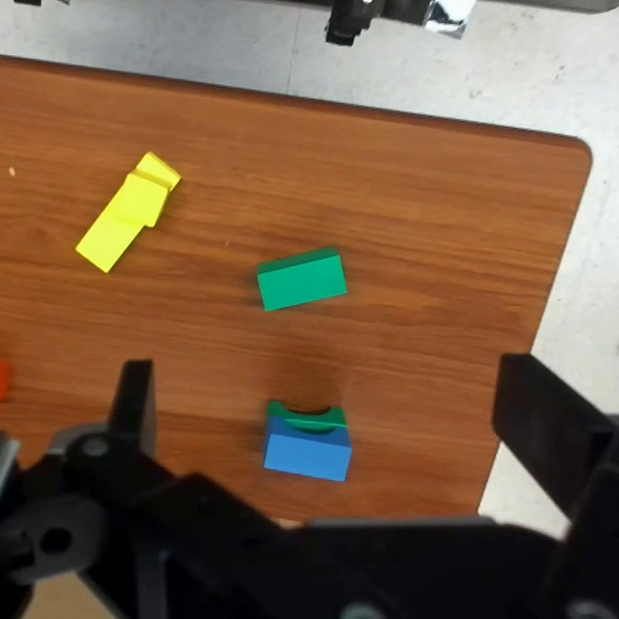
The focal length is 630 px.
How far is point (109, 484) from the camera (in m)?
0.10
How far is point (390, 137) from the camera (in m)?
0.44
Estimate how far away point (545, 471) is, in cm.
14.0
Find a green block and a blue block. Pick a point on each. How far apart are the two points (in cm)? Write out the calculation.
Green block: pixel (299, 278), depth ≈ 43.6 cm
Blue block: pixel (307, 454), depth ≈ 46.5 cm
Gap in the image plane ≈ 12.9 cm
Depth gap = 46.5 - 43.6 = 2.9 cm
Straight-line distance = √(gap in the image plane² + depth gap²) = √(12.9² + 2.9²) = 13.2 cm
